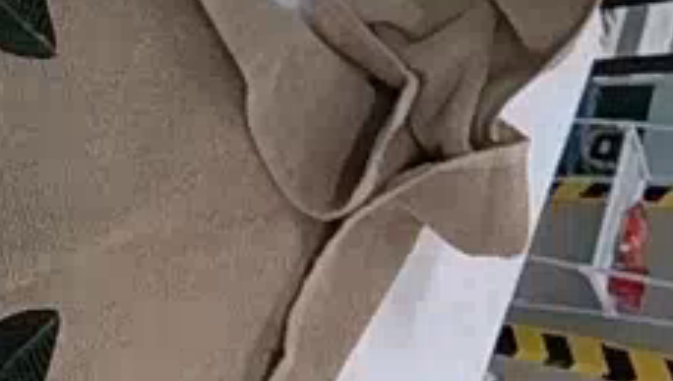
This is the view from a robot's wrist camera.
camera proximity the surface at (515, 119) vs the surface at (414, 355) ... The surface at (414, 355).
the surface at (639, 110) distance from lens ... 2631 millimeters.
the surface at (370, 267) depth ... 404 millimeters.
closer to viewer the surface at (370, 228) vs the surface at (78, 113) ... The surface at (78, 113).
